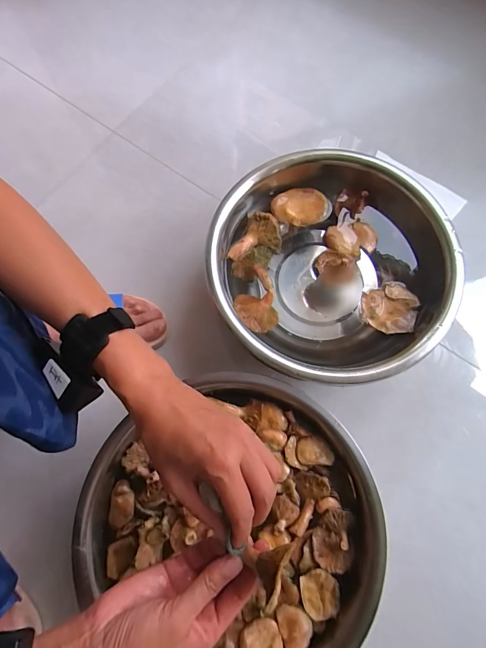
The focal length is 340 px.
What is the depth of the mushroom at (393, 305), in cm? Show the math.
Edge pixels: (360, 306), (419, 306)
Actual size: about 8.1 cm
Size in the image = 419 - 360 = 59 px
Distance = focal length * actual size / size in the image = 340 * 8.1 / 59 = 46.7 cm
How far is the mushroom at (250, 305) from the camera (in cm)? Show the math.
Edge pixels: (254, 265), (266, 333)
Actual size: about 9.5 cm
Size in the image = sqrt((266 - 254)^2 + (333 - 265)^2) = 69 px
Distance = focal length * actual size / size in the image = 340 * 9.5 / 69 = 46.8 cm
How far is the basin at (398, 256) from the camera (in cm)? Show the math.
Edge pixels: (205, 269), (465, 271)
Actual size: about 38.1 cm
Size in the image = sqrt((465 - 205)^2 + (271 - 269)^2) = 260 px
Distance = focal length * actual size / size in the image = 340 * 38.1 / 260 = 49.8 cm
